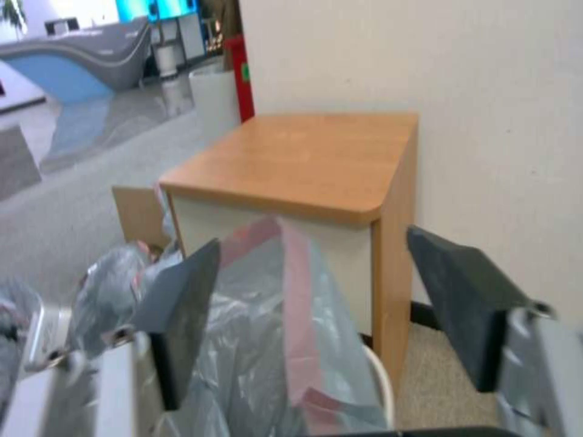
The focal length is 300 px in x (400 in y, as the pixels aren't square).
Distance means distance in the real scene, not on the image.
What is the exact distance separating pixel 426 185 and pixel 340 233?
393 millimetres

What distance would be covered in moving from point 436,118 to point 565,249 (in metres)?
0.35

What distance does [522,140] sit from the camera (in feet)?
1.93

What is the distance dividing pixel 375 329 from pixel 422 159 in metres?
0.38

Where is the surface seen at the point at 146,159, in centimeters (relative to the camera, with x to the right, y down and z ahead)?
(-98.9, -31.0, 200.4)

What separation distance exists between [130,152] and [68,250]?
37.91 inches

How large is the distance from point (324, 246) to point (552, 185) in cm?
51.3

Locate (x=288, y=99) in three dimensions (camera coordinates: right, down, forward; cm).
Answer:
(-1.0, -23.6, 77.1)

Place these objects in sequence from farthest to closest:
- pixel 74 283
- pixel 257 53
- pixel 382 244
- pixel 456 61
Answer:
pixel 74 283 → pixel 257 53 → pixel 456 61 → pixel 382 244

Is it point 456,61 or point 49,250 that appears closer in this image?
point 456,61

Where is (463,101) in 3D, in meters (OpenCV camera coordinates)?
(0.354, -0.184, 0.605)

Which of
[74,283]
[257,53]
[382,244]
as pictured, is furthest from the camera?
[74,283]

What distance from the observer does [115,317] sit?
85.8cm

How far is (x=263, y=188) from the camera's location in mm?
459

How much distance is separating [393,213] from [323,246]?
110mm

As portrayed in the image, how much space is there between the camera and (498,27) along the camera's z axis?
0.54 m

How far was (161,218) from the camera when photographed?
1124 millimetres

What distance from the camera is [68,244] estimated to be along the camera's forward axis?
1.36m

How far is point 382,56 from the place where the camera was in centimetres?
63.7

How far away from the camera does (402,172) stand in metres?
0.50

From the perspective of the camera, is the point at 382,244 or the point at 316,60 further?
the point at 316,60

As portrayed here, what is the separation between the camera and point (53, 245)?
1.38m

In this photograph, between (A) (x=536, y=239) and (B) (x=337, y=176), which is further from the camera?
(A) (x=536, y=239)
